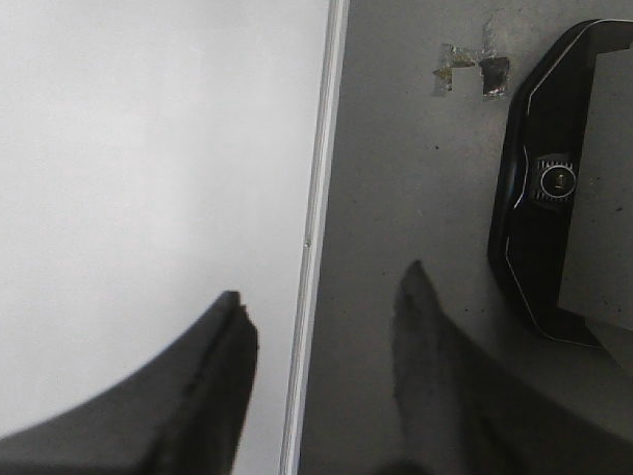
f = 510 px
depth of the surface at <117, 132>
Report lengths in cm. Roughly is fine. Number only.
25
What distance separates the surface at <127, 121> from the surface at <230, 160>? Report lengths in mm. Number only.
65
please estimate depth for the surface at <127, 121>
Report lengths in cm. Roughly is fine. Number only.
25
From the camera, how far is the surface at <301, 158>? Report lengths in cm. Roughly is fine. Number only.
34
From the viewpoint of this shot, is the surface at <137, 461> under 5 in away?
yes
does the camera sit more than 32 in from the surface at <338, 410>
yes
